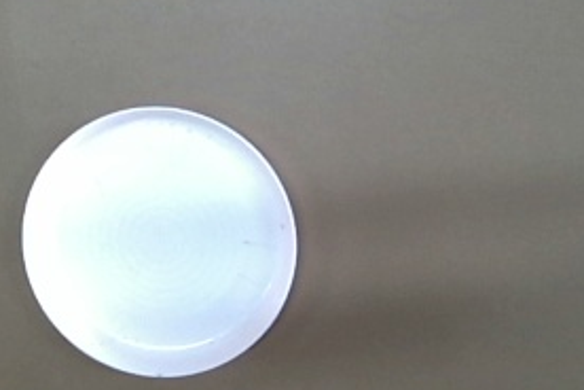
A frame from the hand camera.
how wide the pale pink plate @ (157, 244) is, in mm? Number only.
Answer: 186
